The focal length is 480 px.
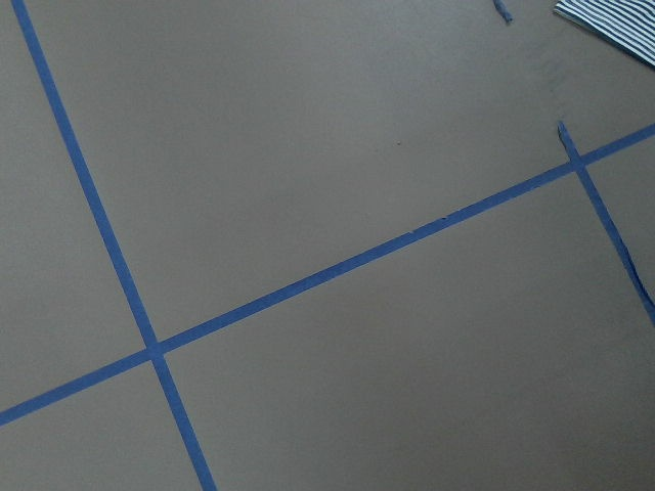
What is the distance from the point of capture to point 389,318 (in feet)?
1.32

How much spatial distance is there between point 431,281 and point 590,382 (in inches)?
6.32

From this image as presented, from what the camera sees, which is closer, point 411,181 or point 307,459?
point 307,459

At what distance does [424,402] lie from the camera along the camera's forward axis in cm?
39.6

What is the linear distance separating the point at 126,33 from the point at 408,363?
1.243ft

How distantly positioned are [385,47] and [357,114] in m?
0.07

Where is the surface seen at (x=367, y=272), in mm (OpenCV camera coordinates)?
(34, 21, 407)

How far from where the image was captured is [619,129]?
43.8 cm

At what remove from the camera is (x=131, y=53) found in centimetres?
41.8

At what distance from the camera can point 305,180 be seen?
41.4 centimetres

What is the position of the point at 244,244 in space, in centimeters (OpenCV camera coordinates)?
(-7.1, -0.3, 40.3)

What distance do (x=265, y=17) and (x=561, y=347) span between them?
0.39 m

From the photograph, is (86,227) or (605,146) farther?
(605,146)

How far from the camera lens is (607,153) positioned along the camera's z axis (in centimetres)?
43.5

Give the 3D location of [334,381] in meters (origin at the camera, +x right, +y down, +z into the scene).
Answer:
(0.005, 0.110, 0.394)

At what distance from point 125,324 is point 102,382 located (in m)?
0.05

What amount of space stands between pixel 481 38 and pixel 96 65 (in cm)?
34.7

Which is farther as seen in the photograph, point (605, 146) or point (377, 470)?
point (605, 146)

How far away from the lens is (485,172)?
1.394 feet

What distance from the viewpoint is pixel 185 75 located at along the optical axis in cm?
41.9

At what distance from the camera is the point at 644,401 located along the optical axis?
40.8cm
